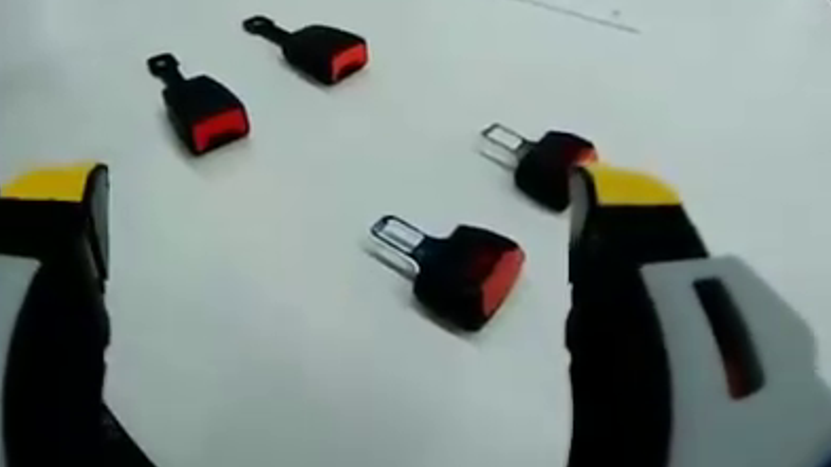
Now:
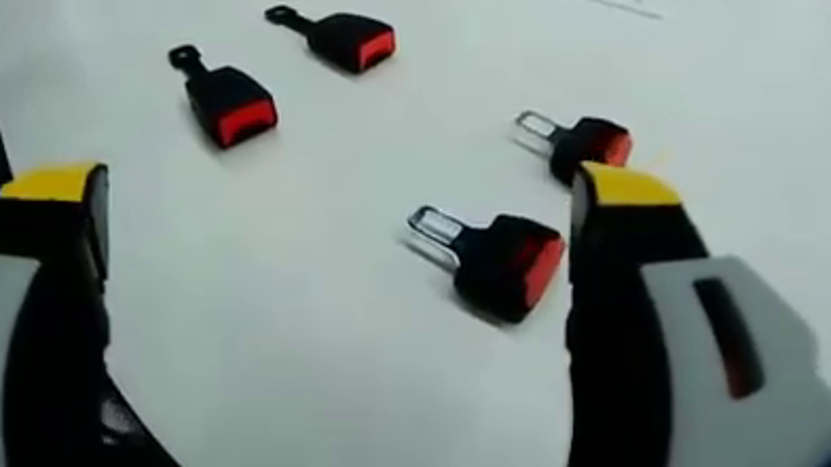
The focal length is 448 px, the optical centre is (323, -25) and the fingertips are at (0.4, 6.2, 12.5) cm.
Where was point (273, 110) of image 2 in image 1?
[245, 120]
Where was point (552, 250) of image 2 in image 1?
[510, 260]
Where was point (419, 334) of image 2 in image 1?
[384, 342]
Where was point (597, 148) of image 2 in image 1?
[563, 161]
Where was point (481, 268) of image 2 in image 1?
[440, 276]
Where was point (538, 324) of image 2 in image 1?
[496, 332]
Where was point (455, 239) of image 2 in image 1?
[416, 248]
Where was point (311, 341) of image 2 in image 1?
[277, 343]
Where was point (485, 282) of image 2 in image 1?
[444, 290]
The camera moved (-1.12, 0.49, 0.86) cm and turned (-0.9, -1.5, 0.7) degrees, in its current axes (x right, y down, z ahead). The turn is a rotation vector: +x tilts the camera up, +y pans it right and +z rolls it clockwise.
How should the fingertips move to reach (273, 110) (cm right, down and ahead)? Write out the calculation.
In image 1: (245, 120)
Lens distortion: too large to triangulate
Depth by eye ~ 30.8 cm
Right of the camera ~ -3.5 cm
Down from the camera ~ 9.7 cm
From the fingertips = (right, down, depth) - fingertips = (-3.5, 9.7, 30.8) - (0.4, 6.2, 12.5) = (-3.9, 3.5, 18.3) cm
Is that point where the fingertips would close? no
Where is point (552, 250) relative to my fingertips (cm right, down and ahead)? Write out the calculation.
In image 1: (510, 260)
Lens distortion: too large to triangulate
Depth by eye ~ 16.4 cm
Right of the camera ~ 11.0 cm
Down from the camera ~ 13.2 cm
From the fingertips = (right, down, depth) - fingertips = (11.0, 13.2, 16.4) - (0.4, 6.2, 12.5) = (10.6, 7.0, 3.9) cm
Is that point where the fingertips would close? no
